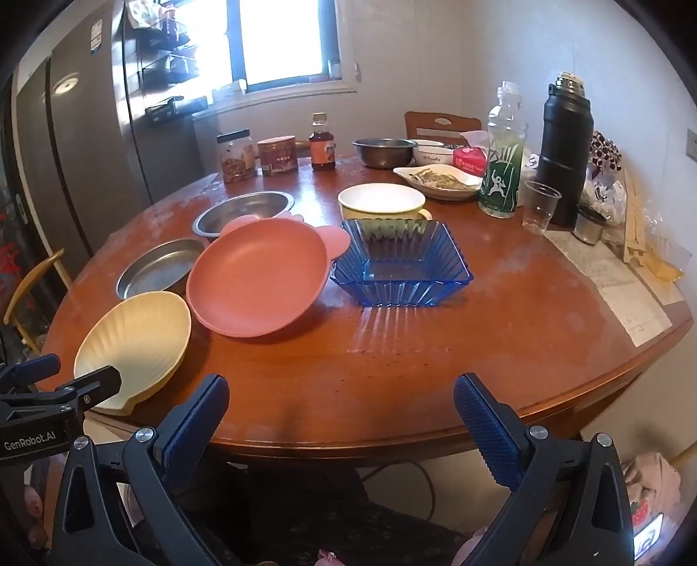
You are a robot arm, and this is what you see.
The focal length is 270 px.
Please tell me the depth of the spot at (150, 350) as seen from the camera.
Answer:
208 mm
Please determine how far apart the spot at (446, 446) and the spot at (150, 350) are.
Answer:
268 mm
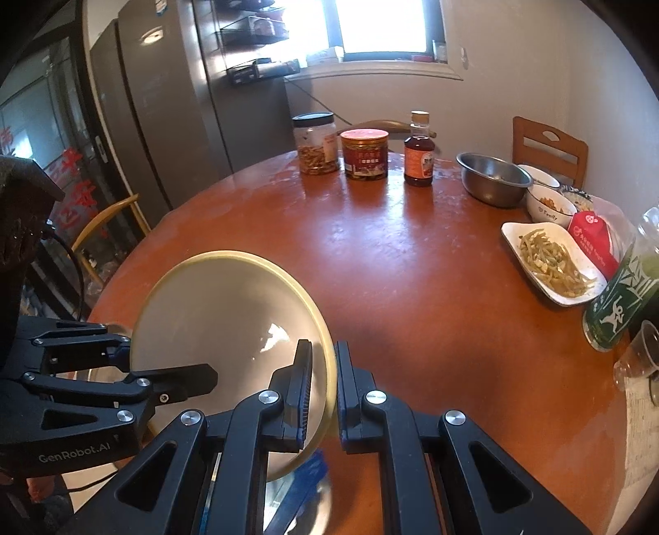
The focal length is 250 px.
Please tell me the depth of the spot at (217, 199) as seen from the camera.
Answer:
535 mm
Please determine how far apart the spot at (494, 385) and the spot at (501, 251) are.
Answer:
212 mm
